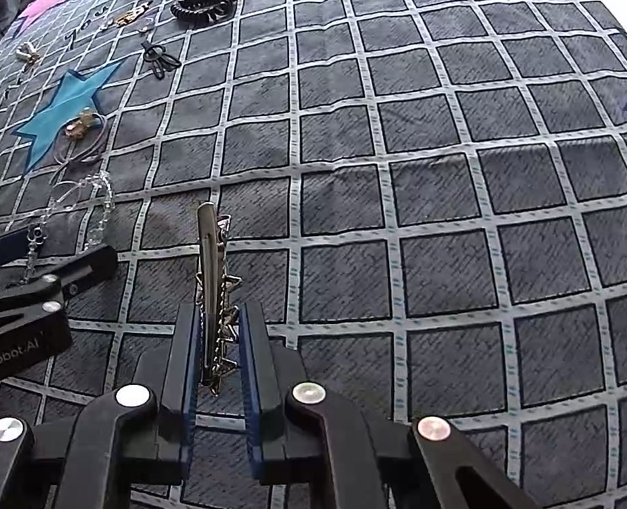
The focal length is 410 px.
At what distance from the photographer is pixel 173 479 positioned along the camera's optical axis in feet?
0.225

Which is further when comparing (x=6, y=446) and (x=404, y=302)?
(x=404, y=302)

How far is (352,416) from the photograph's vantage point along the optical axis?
0.079m

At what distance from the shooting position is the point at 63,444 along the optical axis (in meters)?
0.064

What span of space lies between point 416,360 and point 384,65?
16.1cm

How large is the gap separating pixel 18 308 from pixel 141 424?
10.3 cm

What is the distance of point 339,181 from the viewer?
0.191m

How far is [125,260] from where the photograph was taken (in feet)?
0.659

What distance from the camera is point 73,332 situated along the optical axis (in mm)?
187

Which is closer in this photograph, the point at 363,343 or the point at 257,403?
the point at 257,403

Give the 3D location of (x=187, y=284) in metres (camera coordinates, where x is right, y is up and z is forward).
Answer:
(-0.059, -0.015, 0.186)

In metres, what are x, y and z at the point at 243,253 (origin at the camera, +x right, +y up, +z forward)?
(-0.032, 0.000, 0.186)

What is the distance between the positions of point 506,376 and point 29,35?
26.37 inches

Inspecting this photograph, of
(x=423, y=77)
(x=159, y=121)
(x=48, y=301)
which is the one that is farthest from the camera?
(x=159, y=121)

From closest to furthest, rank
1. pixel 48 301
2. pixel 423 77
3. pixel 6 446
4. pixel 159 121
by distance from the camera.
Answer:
pixel 6 446
pixel 48 301
pixel 423 77
pixel 159 121

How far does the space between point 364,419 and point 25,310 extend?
0.436 feet

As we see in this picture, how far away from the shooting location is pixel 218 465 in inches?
5.74

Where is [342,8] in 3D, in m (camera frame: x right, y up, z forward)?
(0.029, 0.168, 0.250)

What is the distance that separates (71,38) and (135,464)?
0.474m

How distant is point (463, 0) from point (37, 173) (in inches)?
13.37

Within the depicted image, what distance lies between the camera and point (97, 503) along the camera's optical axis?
5.0cm

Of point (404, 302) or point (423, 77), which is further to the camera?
point (423, 77)

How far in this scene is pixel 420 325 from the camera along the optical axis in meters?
0.155
